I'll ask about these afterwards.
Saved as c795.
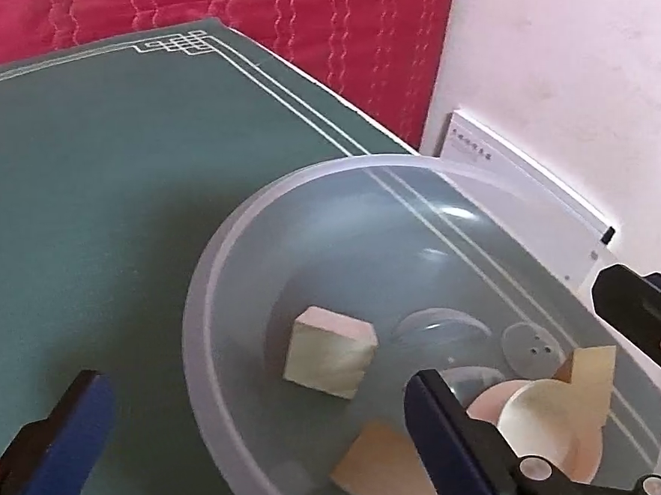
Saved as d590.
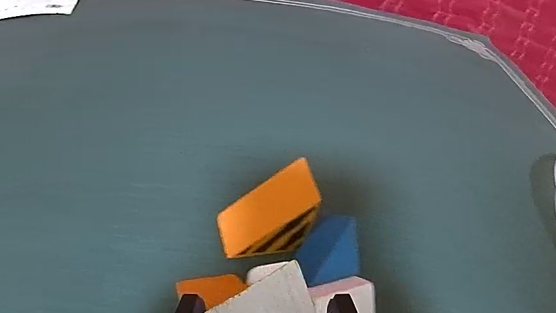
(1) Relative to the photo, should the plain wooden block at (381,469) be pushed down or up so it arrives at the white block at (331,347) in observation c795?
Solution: up
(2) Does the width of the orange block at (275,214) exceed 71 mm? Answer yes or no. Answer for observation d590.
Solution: no
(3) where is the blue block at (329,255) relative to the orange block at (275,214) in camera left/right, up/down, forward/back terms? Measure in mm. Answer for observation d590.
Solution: right by 24 mm, down by 18 mm and back by 18 mm
